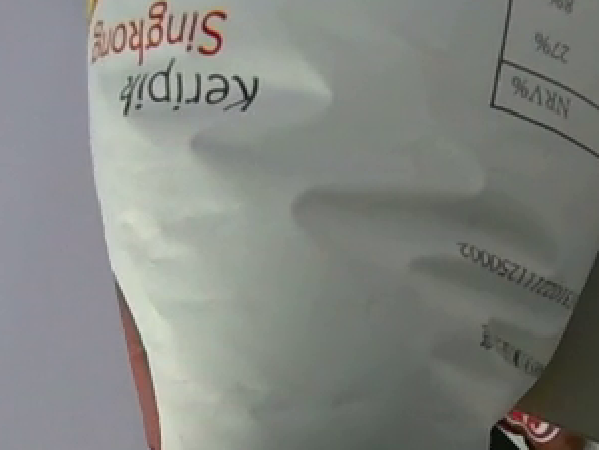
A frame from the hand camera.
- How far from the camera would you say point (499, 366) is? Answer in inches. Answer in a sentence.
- Seen from the camera, point (499, 366) lies at a depth of 3.6 inches.
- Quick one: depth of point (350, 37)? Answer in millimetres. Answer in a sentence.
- Looking through the camera, point (350, 37) is about 89 millimetres away.
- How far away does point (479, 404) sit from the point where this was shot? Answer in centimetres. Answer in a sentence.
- Point (479, 404) sits 9.0 centimetres from the camera.
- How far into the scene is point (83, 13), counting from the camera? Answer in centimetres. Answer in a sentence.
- The camera sees point (83, 13) at a depth of 82.5 centimetres.
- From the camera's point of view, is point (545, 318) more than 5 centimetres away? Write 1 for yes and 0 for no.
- 1
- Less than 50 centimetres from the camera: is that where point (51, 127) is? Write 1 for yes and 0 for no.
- 0
